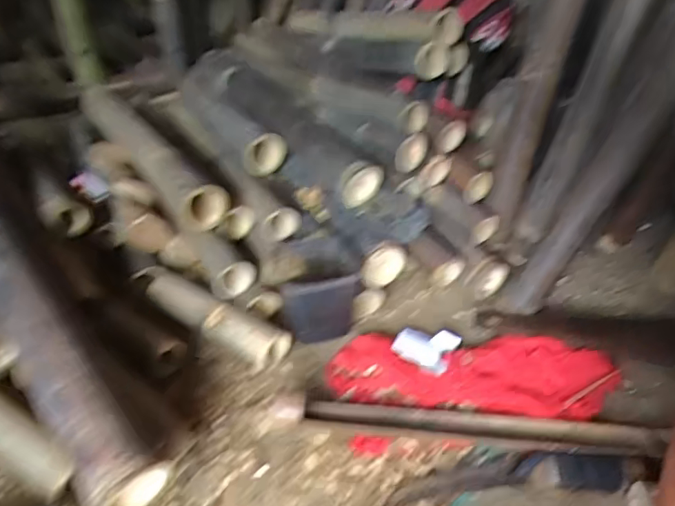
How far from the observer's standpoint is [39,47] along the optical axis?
192.8cm

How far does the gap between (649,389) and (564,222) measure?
25.8cm

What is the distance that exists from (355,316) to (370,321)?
0.107 feet

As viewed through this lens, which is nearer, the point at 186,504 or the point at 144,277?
the point at 186,504

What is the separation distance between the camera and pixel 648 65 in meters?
0.671

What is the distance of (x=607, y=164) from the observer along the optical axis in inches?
26.39

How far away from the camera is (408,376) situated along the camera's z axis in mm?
699

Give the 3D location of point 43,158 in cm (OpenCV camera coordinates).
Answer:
(-52.4, -16.6, 96.7)

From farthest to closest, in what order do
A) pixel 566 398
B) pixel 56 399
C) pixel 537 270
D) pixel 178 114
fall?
1. pixel 178 114
2. pixel 537 270
3. pixel 566 398
4. pixel 56 399

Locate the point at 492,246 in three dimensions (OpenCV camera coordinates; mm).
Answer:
(285, -12, 934)

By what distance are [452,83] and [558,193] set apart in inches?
11.22

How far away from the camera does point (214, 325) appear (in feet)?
2.447

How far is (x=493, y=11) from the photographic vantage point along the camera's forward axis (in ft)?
3.341

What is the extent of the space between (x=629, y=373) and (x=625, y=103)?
37.2cm

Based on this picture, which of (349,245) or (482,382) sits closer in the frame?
(482,382)

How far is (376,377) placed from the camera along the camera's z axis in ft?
2.319

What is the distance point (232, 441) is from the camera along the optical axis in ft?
2.107

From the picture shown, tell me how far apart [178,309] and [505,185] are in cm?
59.1

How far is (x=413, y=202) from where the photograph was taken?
35.96 inches

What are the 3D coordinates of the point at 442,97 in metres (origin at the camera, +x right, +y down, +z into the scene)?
(0.193, -0.284, 0.954)

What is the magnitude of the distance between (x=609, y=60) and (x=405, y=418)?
58.1 centimetres

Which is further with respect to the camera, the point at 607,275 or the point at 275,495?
the point at 607,275

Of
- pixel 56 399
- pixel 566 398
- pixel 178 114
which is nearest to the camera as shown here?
pixel 56 399
